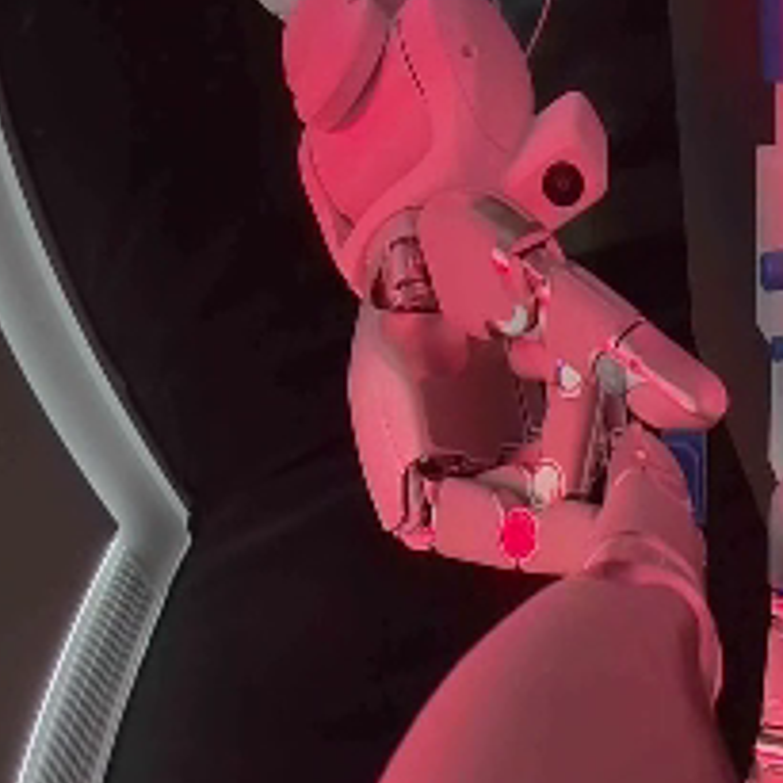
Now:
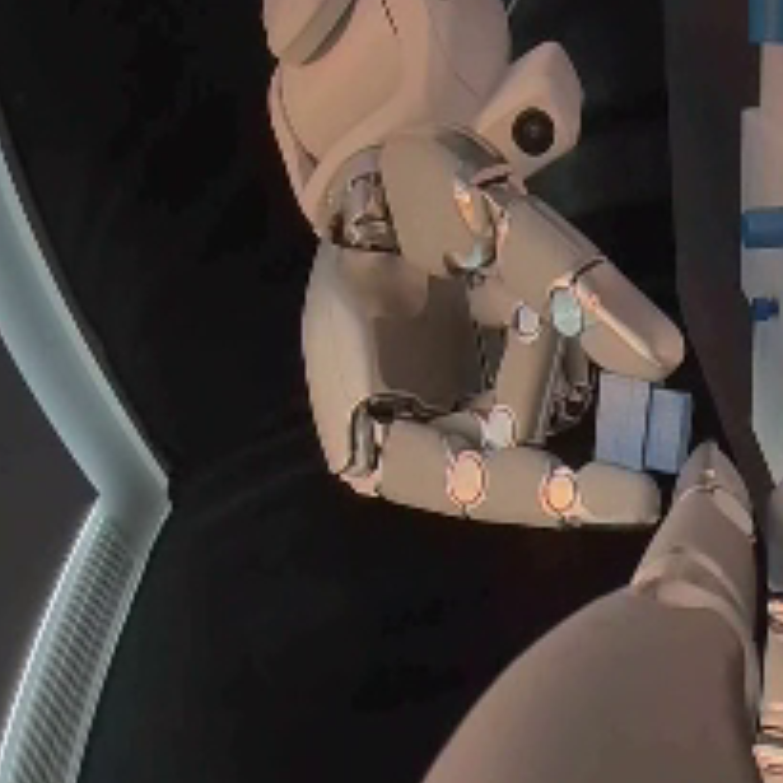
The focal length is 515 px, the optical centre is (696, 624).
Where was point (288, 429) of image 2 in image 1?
[306, 464]
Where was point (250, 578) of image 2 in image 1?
[268, 614]
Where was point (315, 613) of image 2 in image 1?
[333, 649]
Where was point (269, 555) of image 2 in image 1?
[287, 591]
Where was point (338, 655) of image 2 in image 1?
[356, 691]
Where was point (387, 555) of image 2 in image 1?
[406, 593]
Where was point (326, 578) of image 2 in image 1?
[345, 615]
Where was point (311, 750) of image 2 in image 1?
out of view
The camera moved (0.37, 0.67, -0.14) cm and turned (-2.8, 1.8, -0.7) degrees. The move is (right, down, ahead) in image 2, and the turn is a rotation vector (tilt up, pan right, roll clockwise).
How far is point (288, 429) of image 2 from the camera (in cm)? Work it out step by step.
Match in image 1: (306, 464)
Lens distortion: too large to triangulate
Depth ≈ 111.2 cm
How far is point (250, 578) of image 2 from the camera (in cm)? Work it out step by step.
Match in image 1: (268, 614)
Lens distortion: too large to triangulate
Depth ≈ 86.7 cm
